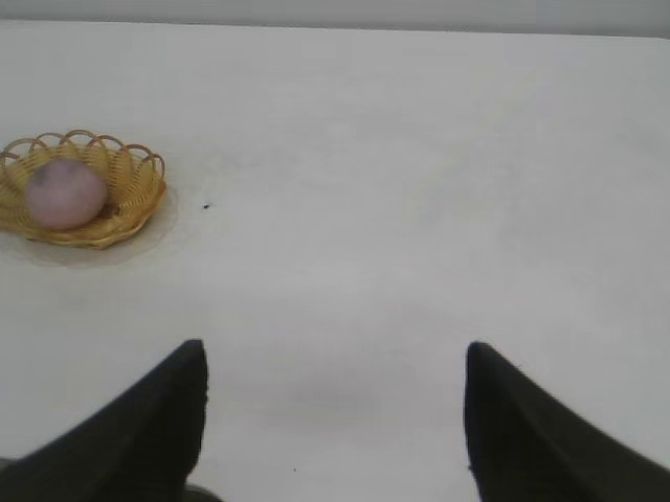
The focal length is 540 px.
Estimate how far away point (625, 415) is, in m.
0.319
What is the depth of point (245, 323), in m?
0.365
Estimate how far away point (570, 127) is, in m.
0.492
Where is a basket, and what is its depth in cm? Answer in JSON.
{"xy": [136, 194], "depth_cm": 42.9}
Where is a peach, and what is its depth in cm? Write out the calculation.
Position in the image: (65, 194)
Endpoints: (35, 223), (90, 168)
Apparent span = √((90 - 35)² + (223 - 168)²) = 78 px
Physical span ≈ 5.6 cm
Depth = focal length · physical span / apparent span = 540 · 5.6 / 78 = 38.8 cm
